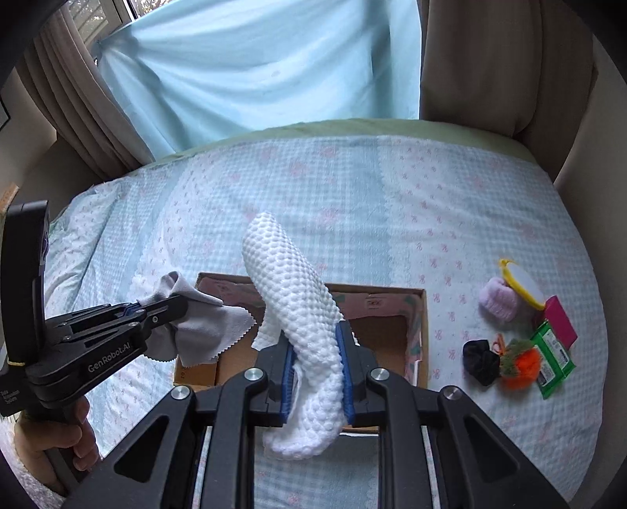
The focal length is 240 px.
closer to camera (point (x=245, y=278) vs point (x=459, y=111)) - point (x=245, y=278)
estimated depth of point (x=503, y=161) - 43.4 centimeters
true distance point (x=245, y=278) to point (x=285, y=412) - 26.8 centimeters
extra camera distance point (x=138, y=218) compared to point (x=448, y=198) - 19.0 centimeters
depth at point (x=280, y=409) - 6.3 centimeters
point (x=285, y=412) z distance from camera - 6.4 centimeters
point (x=280, y=409) distance from point (x=138, y=218) - 80.4 centimeters
